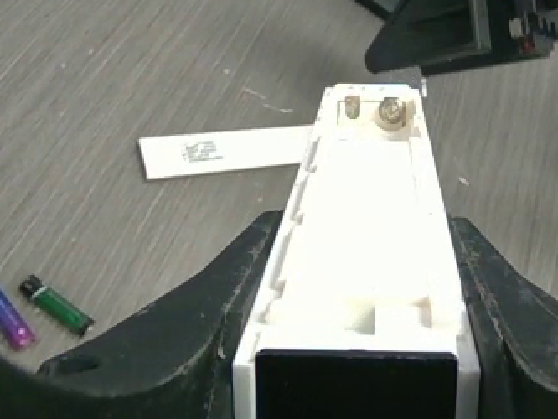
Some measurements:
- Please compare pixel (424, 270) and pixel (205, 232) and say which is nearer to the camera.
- pixel (424, 270)
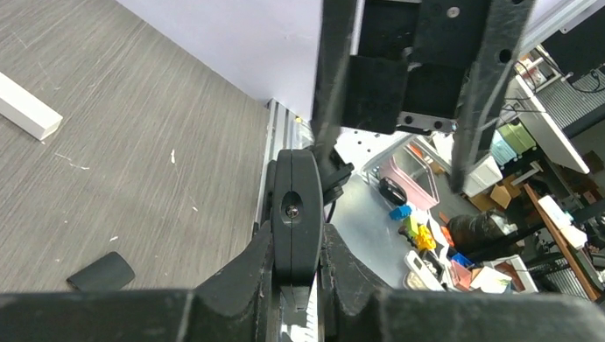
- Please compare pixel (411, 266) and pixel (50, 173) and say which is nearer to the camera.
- pixel (50, 173)
